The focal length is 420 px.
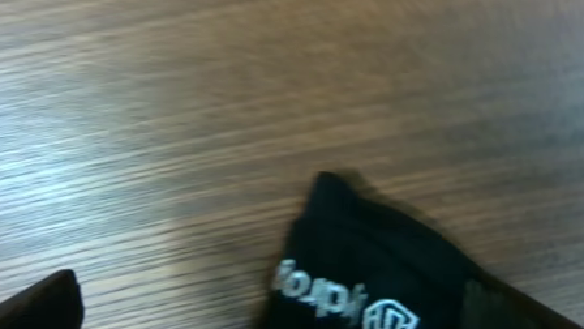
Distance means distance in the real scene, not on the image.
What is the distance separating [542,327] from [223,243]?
0.095 m

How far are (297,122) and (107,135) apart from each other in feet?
0.207

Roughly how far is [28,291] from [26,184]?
70mm

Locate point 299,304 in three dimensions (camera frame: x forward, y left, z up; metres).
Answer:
(0.140, -0.002, -0.045)

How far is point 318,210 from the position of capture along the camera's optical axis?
140 millimetres

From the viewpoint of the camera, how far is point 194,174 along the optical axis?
14.0cm

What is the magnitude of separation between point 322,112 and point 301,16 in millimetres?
33

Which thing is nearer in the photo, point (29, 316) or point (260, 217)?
point (29, 316)

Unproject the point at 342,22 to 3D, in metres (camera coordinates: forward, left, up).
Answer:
(0.142, -0.017, 0.048)

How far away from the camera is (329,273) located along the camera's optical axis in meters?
0.139

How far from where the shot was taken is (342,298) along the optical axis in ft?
0.457

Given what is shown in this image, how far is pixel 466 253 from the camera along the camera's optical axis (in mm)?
149

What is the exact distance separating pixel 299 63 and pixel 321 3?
0.072 feet

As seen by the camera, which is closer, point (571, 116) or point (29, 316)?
point (29, 316)

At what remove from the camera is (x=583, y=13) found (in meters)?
0.149

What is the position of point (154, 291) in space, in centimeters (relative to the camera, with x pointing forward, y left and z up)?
(14.0, 4.6, -4.2)

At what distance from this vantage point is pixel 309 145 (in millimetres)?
143

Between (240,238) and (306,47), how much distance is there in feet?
0.222

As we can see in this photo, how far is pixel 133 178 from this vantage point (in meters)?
0.138

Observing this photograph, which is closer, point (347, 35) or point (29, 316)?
point (29, 316)

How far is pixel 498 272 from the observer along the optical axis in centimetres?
15.0
